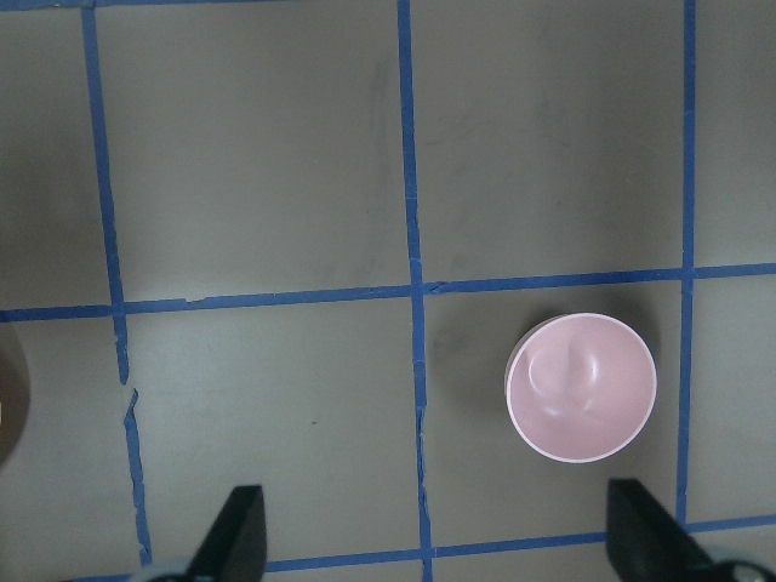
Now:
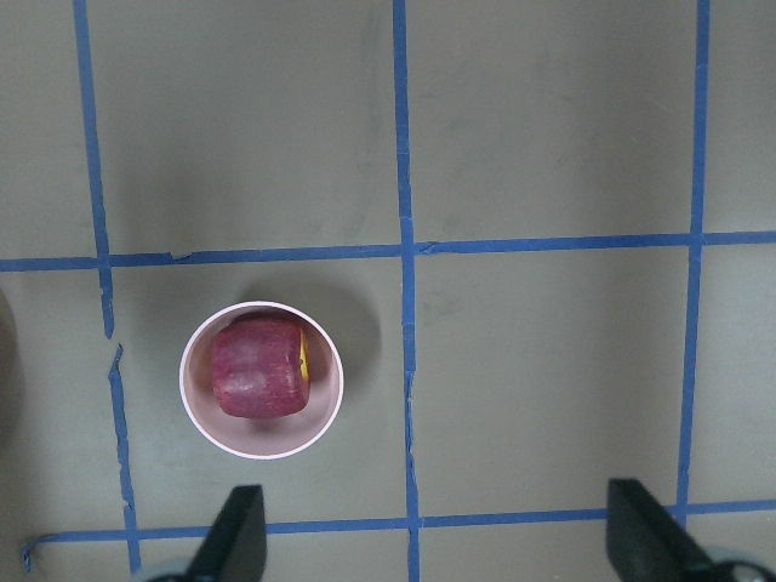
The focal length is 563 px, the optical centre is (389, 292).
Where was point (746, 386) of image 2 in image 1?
[737, 410]
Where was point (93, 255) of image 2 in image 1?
[107, 303]
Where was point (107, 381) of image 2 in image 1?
[122, 427]
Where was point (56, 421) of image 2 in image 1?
[70, 468]
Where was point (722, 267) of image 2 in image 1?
[712, 299]
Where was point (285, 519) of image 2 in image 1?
[301, 555]
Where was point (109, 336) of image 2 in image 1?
[124, 382]
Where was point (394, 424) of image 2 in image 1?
[406, 459]
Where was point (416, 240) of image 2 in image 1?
[425, 281]
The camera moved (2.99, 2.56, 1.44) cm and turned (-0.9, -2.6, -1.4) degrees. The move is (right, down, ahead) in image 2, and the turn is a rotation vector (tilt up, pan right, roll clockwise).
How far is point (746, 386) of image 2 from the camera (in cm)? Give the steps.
Same point in image 1: (737, 410)
Lens distortion: small
With the camera's turn undone = (737, 410) rotated by (0.9, 2.6, 1.4) degrees = (769, 413)
Disparity in y = 413 − 386 = 27 px
Pixels from centre = 413 − 292 = 121 px
Depth = (focal length × move down − pixels from centre × move ahead) ÷ disparity = (563 × 2.56 − 121 × 1.44) ÷ 27 = (1441.28 − 174.24) ÷ 27 = 1267.04 ÷ 27 = 46.9 cm
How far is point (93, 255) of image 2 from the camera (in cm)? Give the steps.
Same point in image 1: (107, 303)
Lens distortion: small
With the camera's turn undone = (107, 303) rotated by (0.9, 2.6, 1.4) degrees = (138, 288)
Disparity in x = 138 − 93 = 45 px
Pixels from centre = 138 − 389 = -251 px
Depth = (focal length × move right − pixels from centre × move ahead) ÷ disparity = (563 × 2.99 − (-251) × 1.44) ÷ 45 = (1683.37 − (-361.44)) ÷ 45 = 2044.81 ÷ 45 = 45.4 cm
